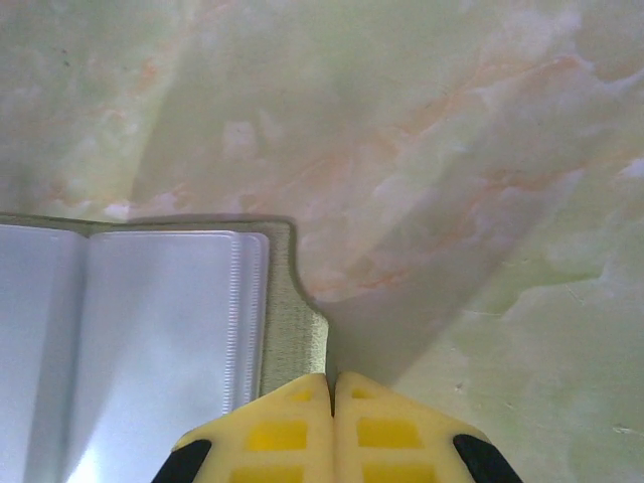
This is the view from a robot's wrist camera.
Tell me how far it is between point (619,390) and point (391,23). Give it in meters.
Approximately 0.124 m.

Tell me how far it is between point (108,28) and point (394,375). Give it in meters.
Approximately 0.188 m.

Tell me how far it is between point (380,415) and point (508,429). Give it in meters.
Approximately 0.051 m.

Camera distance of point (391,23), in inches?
Looks like 5.1 in.

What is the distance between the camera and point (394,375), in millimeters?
Point (394,375) sits about 113 mm away.

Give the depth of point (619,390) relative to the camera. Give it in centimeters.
Somewhere near 9.5 cm.

